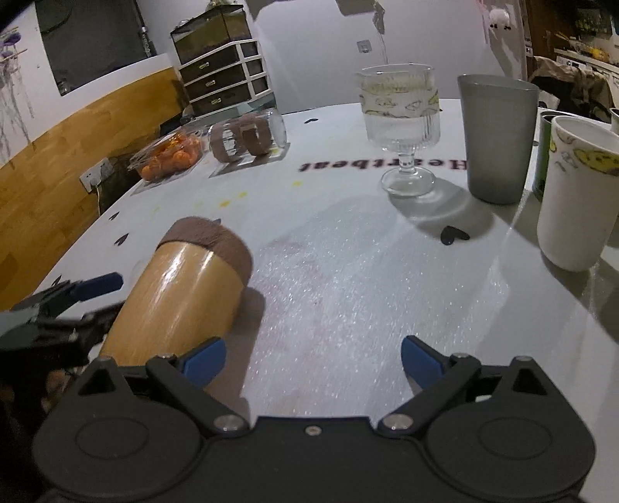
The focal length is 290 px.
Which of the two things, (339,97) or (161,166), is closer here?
(161,166)

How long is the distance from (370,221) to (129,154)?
1096 millimetres

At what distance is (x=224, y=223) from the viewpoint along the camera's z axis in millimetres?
311

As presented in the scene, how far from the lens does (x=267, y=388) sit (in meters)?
0.158

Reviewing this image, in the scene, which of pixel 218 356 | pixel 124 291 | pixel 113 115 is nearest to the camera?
pixel 218 356

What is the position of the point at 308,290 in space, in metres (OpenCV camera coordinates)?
(-0.005, 0.016, 0.206)

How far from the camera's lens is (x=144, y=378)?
0.247ft

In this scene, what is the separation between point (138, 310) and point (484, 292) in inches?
8.23

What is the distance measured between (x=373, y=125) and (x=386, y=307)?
0.520 feet

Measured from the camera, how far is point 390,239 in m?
0.225

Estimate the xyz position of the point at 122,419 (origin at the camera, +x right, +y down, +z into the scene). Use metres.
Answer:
(-0.044, 0.034, 0.047)

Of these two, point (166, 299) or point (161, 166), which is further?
point (161, 166)

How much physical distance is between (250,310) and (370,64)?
3.868 feet

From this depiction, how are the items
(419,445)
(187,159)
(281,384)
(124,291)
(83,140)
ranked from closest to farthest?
(419,445) < (281,384) < (124,291) < (187,159) < (83,140)

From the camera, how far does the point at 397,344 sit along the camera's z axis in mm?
159

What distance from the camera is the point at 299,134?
0.482 m

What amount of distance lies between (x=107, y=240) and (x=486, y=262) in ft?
1.698

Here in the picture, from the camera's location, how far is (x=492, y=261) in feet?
0.595

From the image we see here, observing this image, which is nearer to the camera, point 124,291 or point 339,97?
point 124,291

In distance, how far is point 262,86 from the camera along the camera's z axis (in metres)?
1.085

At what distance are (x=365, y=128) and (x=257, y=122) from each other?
17.5 cm

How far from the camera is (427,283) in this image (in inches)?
7.28

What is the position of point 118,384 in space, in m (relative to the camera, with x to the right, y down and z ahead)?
(-0.056, 0.033, 0.062)
